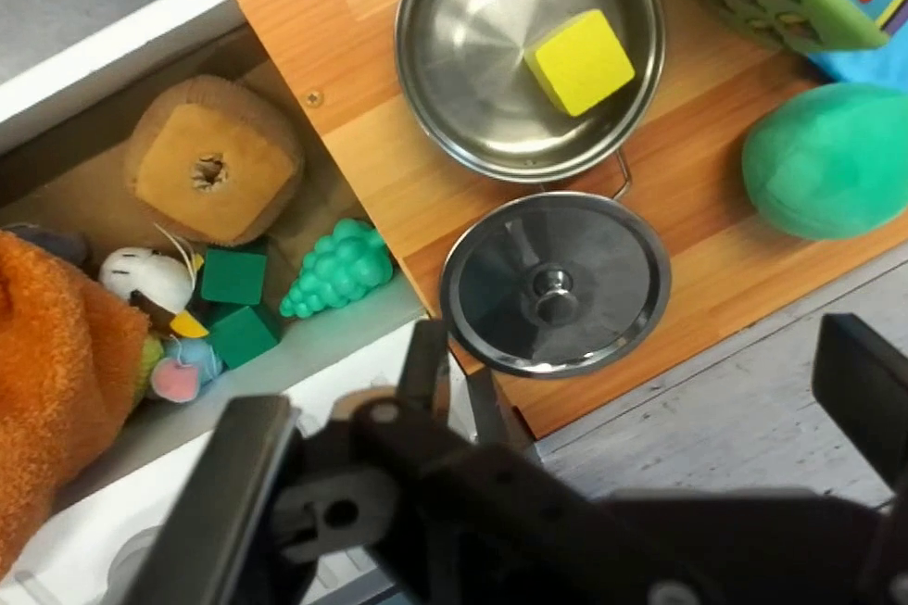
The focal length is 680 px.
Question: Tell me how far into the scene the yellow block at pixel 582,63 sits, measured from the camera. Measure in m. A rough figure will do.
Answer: 0.25 m.

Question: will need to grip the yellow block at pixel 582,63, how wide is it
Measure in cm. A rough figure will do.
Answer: 3 cm.

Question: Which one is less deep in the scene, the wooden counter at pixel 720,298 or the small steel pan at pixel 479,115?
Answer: The small steel pan.

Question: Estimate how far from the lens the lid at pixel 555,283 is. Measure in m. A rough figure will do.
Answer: 0.29 m.

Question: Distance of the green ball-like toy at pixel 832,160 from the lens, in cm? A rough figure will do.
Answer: 25 cm.

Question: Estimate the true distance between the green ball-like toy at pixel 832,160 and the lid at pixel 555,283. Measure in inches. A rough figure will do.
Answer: 5 in.

